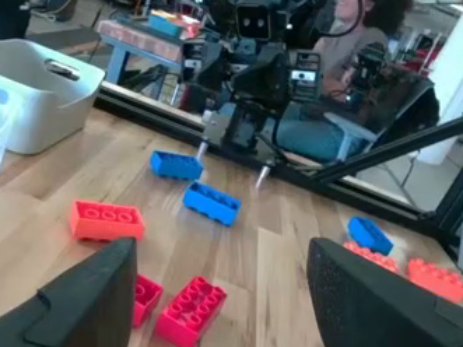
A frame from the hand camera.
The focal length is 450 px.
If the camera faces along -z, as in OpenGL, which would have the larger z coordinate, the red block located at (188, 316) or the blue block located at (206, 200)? the red block
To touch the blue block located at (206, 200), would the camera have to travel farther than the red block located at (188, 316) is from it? yes
